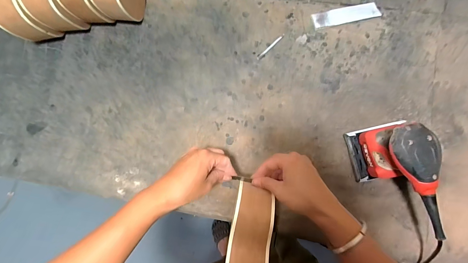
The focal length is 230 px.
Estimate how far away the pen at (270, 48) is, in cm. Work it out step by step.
Opposite edges: (257, 59), (284, 35)
Physical span parallel to the image plane ≈ 8.4 cm
Apparent span = √((284 − 257)² + (59 − 35)²) = 36 px
Distance from the camera = focal length × physical span ÷ apparent span = 230 × 8.4 ÷ 36 = 53.7 cm
